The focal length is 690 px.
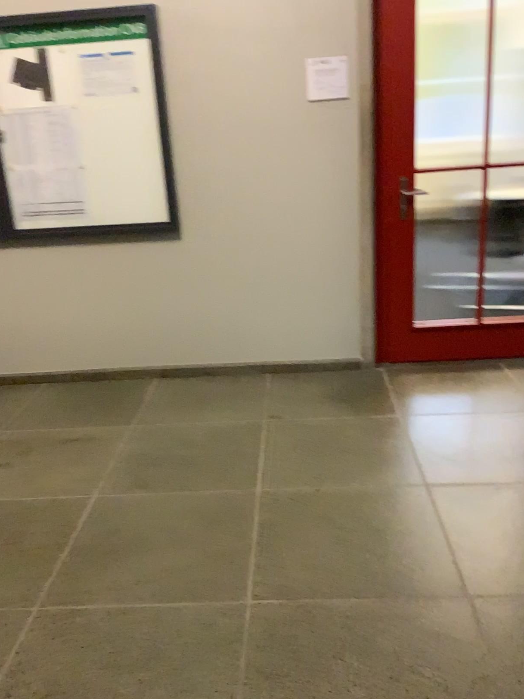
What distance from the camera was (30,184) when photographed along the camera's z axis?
3814 millimetres

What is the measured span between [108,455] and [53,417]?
623 millimetres

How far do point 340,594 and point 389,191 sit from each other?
240 centimetres

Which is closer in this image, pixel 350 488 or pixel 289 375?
pixel 350 488

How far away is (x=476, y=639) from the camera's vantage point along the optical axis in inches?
74.2

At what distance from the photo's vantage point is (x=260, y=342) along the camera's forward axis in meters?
4.07

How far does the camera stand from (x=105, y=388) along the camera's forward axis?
396cm

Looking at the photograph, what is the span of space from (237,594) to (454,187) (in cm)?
259

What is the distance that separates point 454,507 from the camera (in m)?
2.55

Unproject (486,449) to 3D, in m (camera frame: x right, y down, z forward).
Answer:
(0.97, 0.43, 2.97)

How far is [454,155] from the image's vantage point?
12.3ft

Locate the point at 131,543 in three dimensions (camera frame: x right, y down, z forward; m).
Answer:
(-0.47, 0.70, 2.46)

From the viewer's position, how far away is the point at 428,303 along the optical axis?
4013 mm

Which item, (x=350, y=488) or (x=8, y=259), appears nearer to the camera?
(x=350, y=488)

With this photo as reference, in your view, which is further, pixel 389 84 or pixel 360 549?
pixel 389 84

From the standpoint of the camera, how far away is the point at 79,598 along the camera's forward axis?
218cm

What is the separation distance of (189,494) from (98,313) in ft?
5.39

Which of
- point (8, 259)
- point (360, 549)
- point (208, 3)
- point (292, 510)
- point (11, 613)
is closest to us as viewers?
point (11, 613)

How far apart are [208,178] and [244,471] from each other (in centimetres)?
172

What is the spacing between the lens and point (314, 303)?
399cm

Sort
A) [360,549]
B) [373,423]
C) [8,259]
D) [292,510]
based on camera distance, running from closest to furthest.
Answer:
[360,549], [292,510], [373,423], [8,259]

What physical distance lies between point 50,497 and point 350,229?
2.15 metres

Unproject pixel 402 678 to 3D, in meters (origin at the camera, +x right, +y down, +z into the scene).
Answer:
(0.37, 0.86, 1.77)
